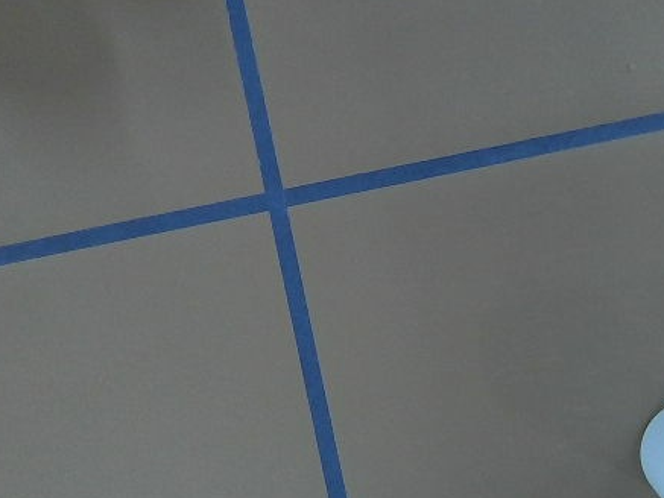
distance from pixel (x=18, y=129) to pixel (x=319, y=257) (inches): 6.9
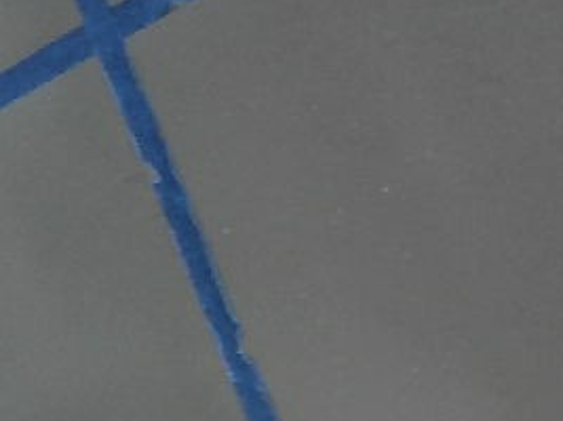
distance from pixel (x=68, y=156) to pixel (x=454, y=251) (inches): 5.0
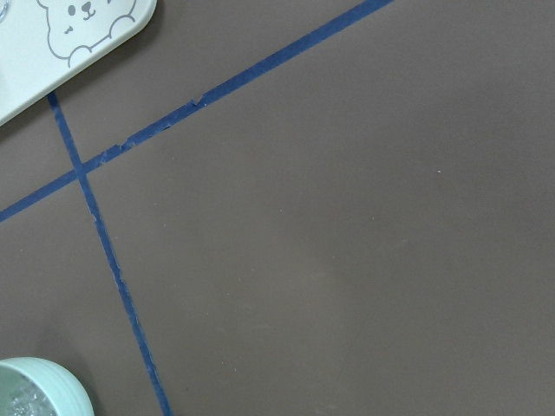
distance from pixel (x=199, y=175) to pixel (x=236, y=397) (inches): 7.2
